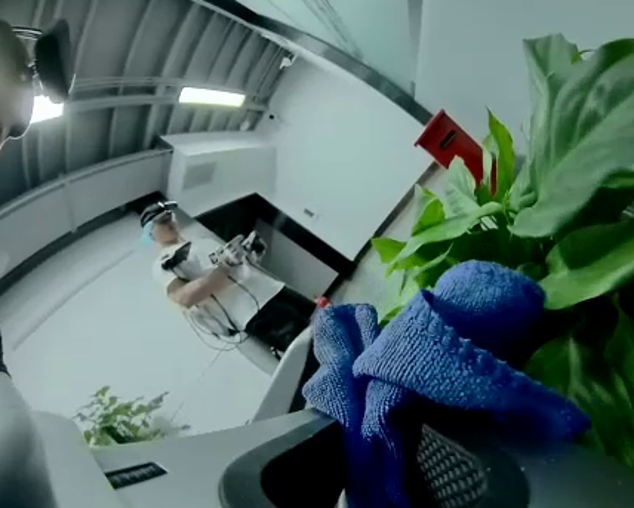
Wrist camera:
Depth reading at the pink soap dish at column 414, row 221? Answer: Not visible
Find a blue cloth. Give the pixel, then the depth in m. Answer: column 452, row 342, 0.06 meters
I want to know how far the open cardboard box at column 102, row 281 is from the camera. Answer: Not in the image
